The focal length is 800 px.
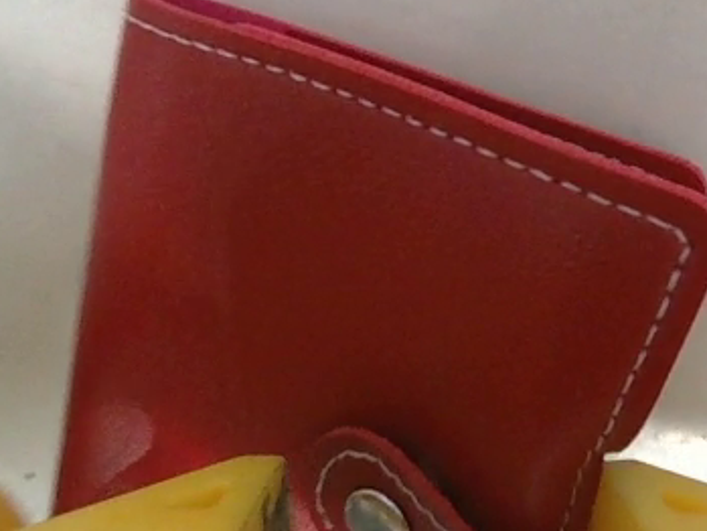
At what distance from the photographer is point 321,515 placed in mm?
103

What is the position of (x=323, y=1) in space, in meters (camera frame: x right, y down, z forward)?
(-0.004, -0.035, 0.105)

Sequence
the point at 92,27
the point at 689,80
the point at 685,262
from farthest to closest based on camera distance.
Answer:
the point at 92,27 → the point at 689,80 → the point at 685,262

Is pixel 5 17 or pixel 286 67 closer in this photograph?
pixel 286 67

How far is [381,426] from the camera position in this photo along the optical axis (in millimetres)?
96

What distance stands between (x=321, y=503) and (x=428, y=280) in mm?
34

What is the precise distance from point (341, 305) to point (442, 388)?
0.049 feet

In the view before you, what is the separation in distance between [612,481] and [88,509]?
5.3cm

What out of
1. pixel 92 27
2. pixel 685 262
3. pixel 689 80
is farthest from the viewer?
pixel 92 27

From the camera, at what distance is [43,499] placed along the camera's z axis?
0.482 ft

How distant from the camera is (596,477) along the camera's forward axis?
8.6 centimetres

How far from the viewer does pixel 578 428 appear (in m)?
0.08

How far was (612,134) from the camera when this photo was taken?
9.9 cm

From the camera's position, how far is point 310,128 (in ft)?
0.29

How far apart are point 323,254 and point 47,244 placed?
0.06m

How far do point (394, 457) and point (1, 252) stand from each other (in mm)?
76

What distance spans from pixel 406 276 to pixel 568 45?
3.7 cm

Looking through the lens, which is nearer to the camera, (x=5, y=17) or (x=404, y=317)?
(x=404, y=317)

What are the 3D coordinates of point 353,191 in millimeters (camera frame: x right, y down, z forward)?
(0, -8, 89)

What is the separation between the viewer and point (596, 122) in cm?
9.9

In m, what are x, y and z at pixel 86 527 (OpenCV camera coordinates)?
(-0.024, 0.024, 0.077)

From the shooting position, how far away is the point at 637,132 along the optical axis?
98 millimetres

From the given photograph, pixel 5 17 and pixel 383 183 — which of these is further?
pixel 5 17
